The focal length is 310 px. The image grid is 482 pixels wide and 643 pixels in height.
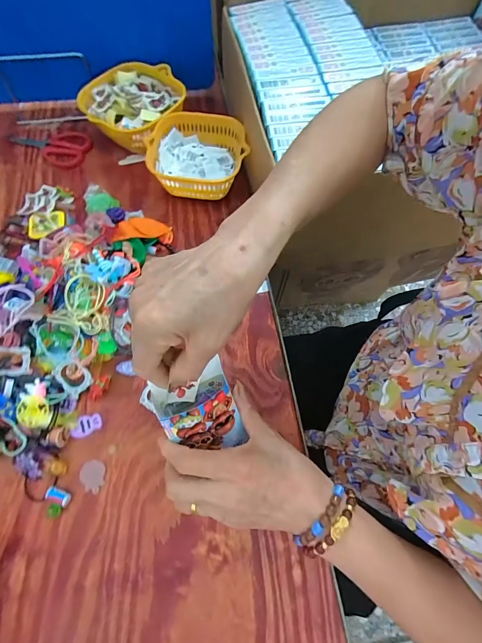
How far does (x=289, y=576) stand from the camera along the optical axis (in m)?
0.311

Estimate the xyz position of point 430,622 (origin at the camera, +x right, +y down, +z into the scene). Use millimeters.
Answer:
(137, 217, 226)

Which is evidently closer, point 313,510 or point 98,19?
point 313,510

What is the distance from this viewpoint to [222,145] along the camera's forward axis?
51.0cm

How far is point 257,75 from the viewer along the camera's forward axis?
433 millimetres

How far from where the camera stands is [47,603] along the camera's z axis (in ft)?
0.980

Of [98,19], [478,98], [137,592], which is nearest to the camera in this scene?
[478,98]

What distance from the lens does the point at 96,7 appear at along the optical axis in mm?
604

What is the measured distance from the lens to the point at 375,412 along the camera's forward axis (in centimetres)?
35.4

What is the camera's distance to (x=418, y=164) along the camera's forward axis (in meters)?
0.264

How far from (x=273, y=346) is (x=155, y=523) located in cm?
23.3

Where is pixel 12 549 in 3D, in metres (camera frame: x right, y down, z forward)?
(-0.232, 0.231, 0.317)

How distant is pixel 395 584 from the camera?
235 mm

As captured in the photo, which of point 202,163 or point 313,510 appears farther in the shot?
point 202,163

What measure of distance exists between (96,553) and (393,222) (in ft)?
1.878

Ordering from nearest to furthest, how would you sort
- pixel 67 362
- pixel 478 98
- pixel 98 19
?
1. pixel 478 98
2. pixel 67 362
3. pixel 98 19

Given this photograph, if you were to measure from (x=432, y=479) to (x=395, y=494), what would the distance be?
0.034m

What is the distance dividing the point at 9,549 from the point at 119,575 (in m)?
0.119

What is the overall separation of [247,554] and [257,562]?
1.2cm

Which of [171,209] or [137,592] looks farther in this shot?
[171,209]

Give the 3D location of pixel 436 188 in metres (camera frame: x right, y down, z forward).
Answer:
(0.157, -0.107, 0.252)

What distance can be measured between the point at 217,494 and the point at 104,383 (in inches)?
7.82

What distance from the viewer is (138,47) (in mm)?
687
